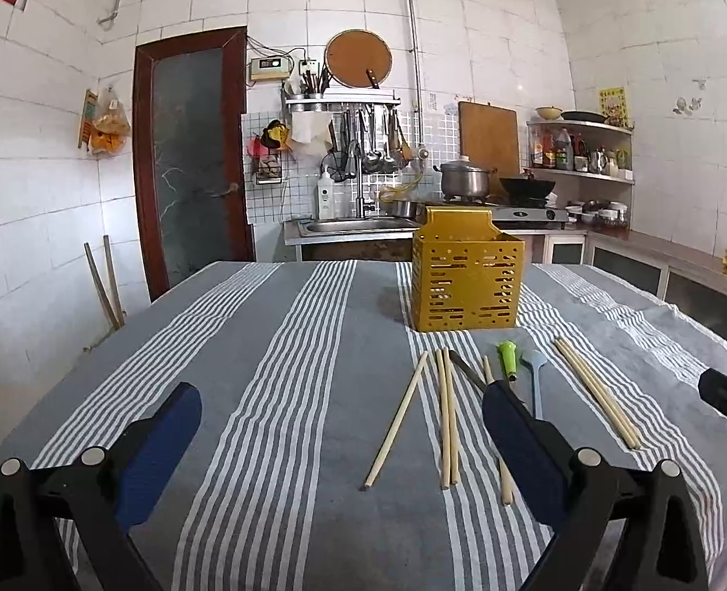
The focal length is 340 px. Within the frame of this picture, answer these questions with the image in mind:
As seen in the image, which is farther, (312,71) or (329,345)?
(312,71)

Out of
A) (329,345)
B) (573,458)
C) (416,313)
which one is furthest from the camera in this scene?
(416,313)

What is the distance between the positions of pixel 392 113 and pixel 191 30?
1.250 metres

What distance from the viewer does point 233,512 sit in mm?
188

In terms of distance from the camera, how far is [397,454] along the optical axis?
0.828 ft

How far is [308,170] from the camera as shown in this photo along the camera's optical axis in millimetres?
1692

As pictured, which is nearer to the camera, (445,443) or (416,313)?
(445,443)

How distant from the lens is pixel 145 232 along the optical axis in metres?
1.592

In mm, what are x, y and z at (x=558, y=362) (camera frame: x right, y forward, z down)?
(246, 373, 84)

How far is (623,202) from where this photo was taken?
1702mm

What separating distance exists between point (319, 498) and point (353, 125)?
172.2 cm

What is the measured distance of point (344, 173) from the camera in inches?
64.82

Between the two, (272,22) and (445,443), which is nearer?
(445,443)

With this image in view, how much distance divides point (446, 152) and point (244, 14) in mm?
1424

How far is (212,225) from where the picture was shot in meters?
1.682

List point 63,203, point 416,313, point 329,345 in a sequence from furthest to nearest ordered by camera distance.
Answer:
point 63,203 > point 416,313 > point 329,345

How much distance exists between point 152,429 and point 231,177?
70.53 inches

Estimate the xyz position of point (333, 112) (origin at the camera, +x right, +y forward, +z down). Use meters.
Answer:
(-0.142, 1.559, -0.930)

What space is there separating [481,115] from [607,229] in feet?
3.274

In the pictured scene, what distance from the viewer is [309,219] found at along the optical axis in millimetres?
1678

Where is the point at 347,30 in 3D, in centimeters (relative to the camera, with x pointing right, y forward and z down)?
(-6.0, 146.6, -145.5)

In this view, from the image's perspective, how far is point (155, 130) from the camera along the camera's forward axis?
143.5 cm

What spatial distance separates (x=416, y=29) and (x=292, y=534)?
2.202 metres
